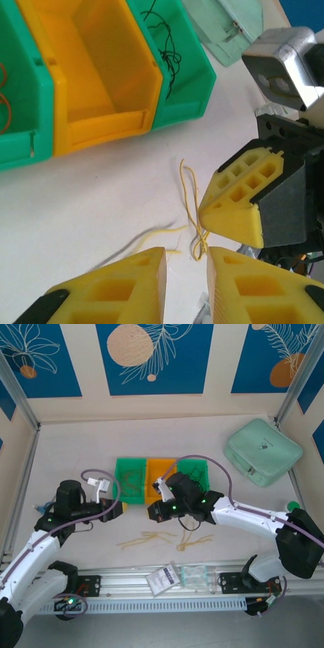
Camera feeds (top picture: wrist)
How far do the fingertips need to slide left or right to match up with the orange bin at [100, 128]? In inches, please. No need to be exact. Looks like 3 inches left.
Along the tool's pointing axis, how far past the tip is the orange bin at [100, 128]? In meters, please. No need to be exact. About 0.17 meters.
